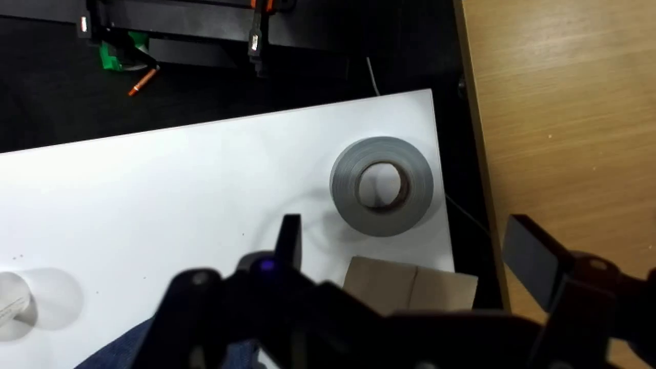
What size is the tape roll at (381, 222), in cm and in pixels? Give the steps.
Real size ≈ 15.5 cm
Edge pixels: (330, 186), (433, 186)
Size in the image = 433 − 330 = 103 px
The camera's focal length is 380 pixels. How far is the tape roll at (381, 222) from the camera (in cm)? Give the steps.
Distance = focal length × real size ÷ size in the image = 380 × 15.5 ÷ 103 = 57.2 cm
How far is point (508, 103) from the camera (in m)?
0.559
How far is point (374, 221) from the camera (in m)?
0.565
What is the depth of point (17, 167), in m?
0.517
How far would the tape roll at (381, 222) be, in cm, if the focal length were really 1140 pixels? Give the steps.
Distance = focal length × real size ÷ size in the image = 1140 × 15.5 ÷ 103 = 171.6 cm
